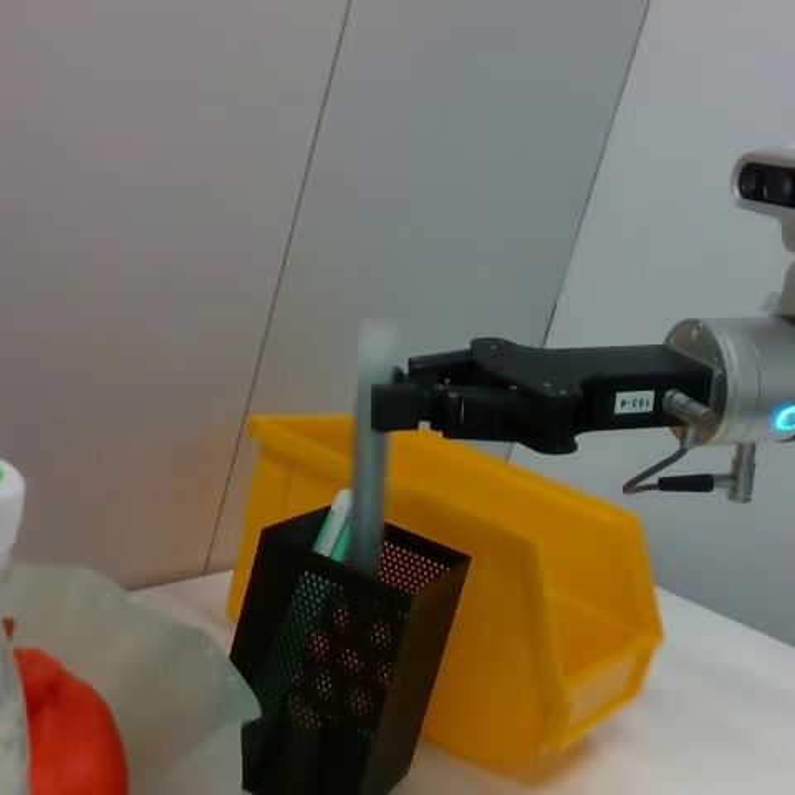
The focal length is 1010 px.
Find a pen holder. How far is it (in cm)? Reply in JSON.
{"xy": [338, 646], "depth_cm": 40.2}
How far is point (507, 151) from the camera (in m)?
0.801
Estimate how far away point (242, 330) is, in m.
0.597
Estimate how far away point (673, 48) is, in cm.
96.1
